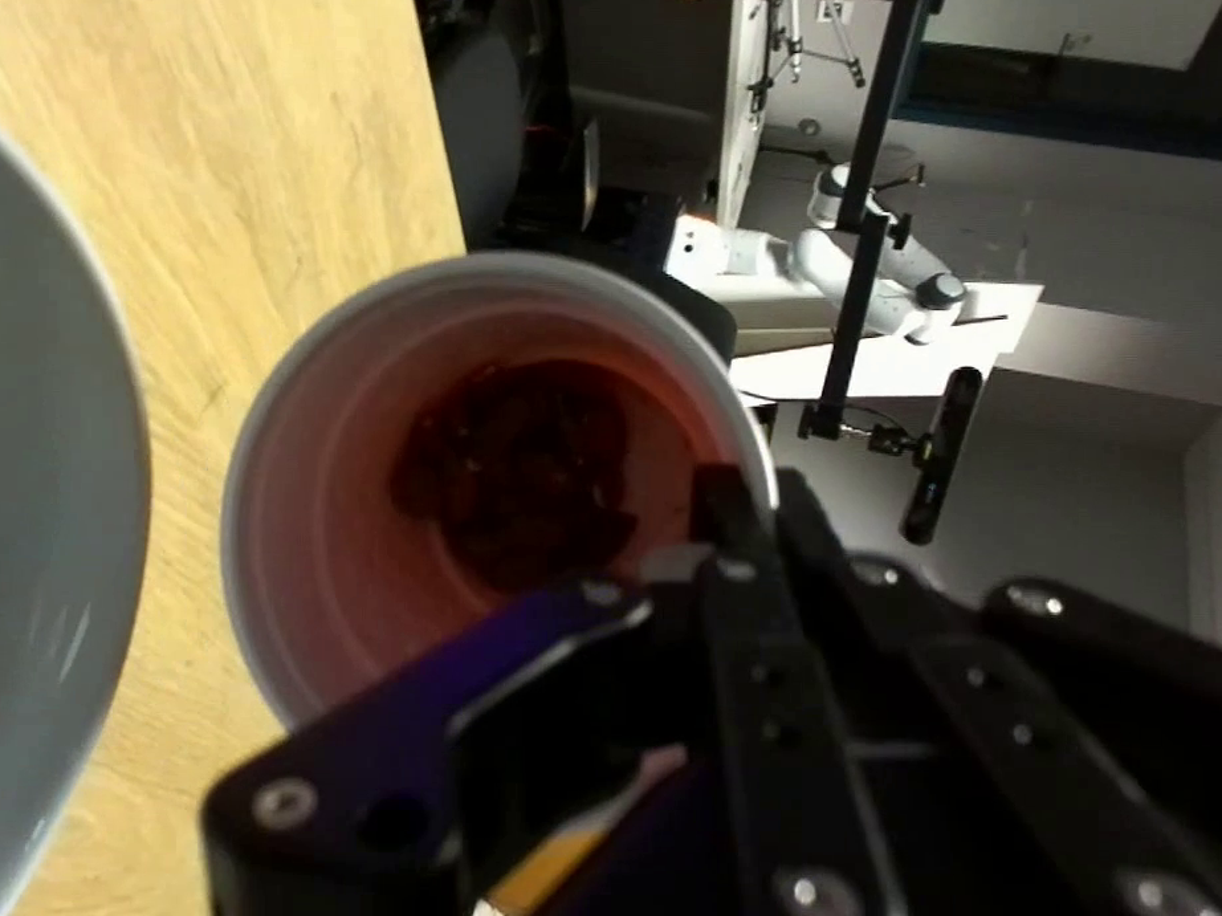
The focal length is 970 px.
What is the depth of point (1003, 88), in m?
3.775
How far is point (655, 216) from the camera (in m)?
2.355
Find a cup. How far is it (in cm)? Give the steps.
Location: (309, 546)
Edge pixels: (223, 557), (704, 336)
Size in the image = √((704 − 223)² + (557 − 336)²) = 529 px
Actual size ≈ 9.6 cm
Depth = focal length × actual size ÷ size in the image = 970 × 9.6 ÷ 529 = 17.6 cm
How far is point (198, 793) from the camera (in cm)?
36.0
